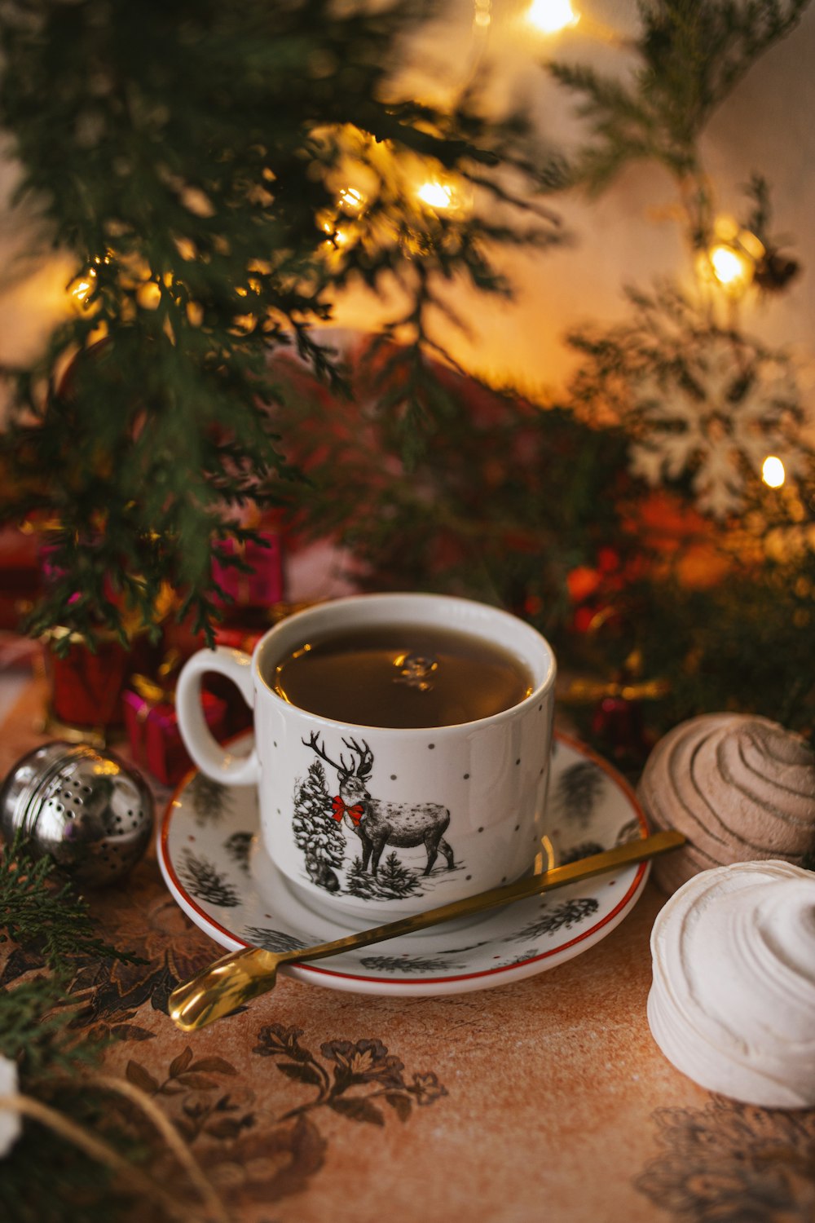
open gripper how much for the white ceramic mug?
Options: 9.3 cm | 6.1 cm | 14.2 cm | 21.7 cm
9.3 cm
I'm wondering whether the red gift box seen at x=165, y=733 is less wide than 6 cm.
Options: Yes | No
Yes
Looking at this photo, what's the depth of the white ceramic saucer?
Options: 21.1 cm | 38.1 cm
38.1 cm
The length of the white ceramic saucer is what?
Options: 19.4 cm | 13.6 cm | 27.7 cm | 9.6 cm
13.6 cm
What's the real length of the gold spoon, longest dimension?
Options: 20.6 cm | 14.2 cm | 9.8 cm
14.2 cm
what depth is the white ceramic mug at
Options: 37.3 cm | 76.5 cm
37.3 cm
Who is nearer to the camera, the red gift box seen at x=165, y=733 or the gold spoon?
Options: the red gift box | the gold spoon
the gold spoon
